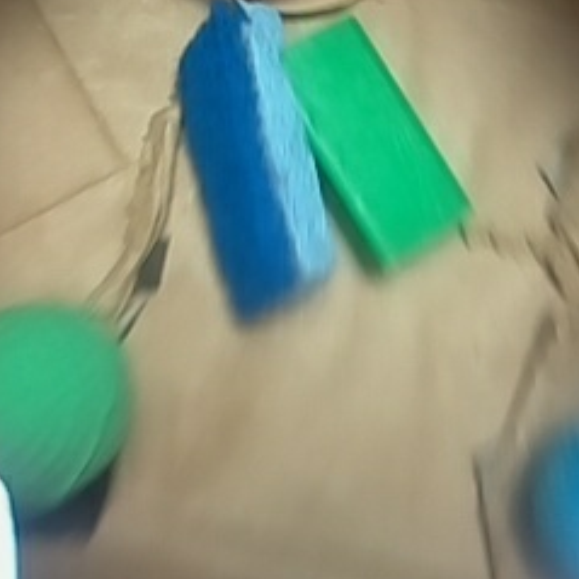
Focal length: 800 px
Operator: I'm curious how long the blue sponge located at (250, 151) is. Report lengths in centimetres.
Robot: 7.5 centimetres
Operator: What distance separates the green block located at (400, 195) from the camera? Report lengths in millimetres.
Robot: 207 millimetres
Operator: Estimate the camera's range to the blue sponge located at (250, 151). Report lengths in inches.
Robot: 7.5 inches
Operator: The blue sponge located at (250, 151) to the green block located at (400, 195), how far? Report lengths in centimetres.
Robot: 4.3 centimetres
